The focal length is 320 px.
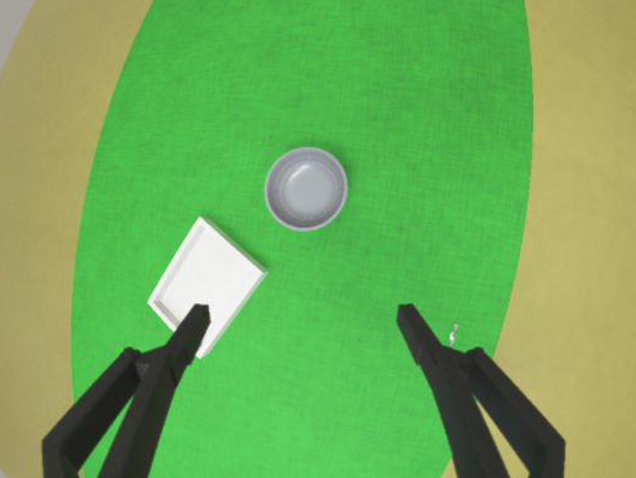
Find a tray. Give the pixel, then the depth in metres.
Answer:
(207, 281), 0.368 metres

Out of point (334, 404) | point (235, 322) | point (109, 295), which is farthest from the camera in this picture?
point (109, 295)

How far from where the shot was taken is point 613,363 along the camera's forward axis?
36.64 inches

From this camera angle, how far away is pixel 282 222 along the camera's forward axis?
32.9 cm

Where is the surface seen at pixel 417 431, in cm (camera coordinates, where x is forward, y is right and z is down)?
(31.2, 11.7, 22.1)

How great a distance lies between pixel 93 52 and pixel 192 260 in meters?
2.35

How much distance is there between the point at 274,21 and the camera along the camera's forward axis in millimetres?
367

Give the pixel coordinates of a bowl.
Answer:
(306, 188)

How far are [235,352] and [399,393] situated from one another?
0.646 feet

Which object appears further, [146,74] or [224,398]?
[146,74]

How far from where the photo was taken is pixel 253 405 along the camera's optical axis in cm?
35.4

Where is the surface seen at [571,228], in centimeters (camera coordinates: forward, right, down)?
(101.8, 102.9, -4.2)

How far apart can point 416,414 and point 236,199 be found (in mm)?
324

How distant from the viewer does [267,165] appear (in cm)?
36.0

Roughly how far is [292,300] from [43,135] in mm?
2595

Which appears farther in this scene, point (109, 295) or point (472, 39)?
point (109, 295)

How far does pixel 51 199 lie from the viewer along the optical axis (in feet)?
5.34

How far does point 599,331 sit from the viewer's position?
3.158 feet

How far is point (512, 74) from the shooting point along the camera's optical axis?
0.30 meters
